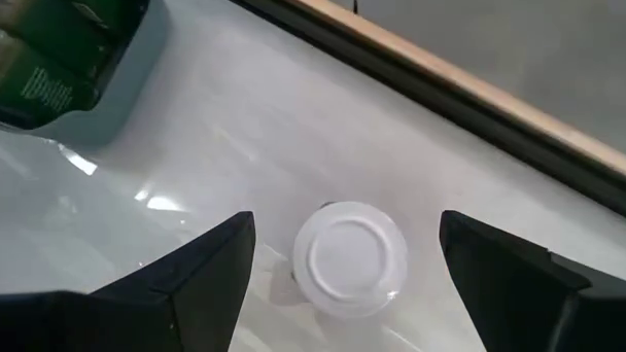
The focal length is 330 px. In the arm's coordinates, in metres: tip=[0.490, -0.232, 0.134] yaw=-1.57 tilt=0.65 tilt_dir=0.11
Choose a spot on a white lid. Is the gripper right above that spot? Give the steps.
White lid: pixel (350, 245)
Spot straight below the gripper: (351, 230)
Error right in the picture: about 0.000 m
Error up in the picture: about -0.006 m
Picture right, in the arm's axes = (cos(yaw), sin(yaw)) = (cos(-1.57), sin(-1.57)) = (0.001, -1.000)
Picture up, in the arm's axes = (-sin(yaw), cos(yaw)) = (1.000, 0.001)
Move = error right * picture right + error up * picture up = 0.000 * (0.001, -1.000) + (-0.006) * (1.000, 0.001) = (-0.006, 0.000) m
Target = tip + move = (0.490, -0.232) + (-0.006, 0.000) = (0.484, -0.232) m
Distance to move = sqrt((-0.006)^2 + 0.000^2) = 0.006 m
Lined up (within 0.02 m)? 0.006 < 0.02, so yes
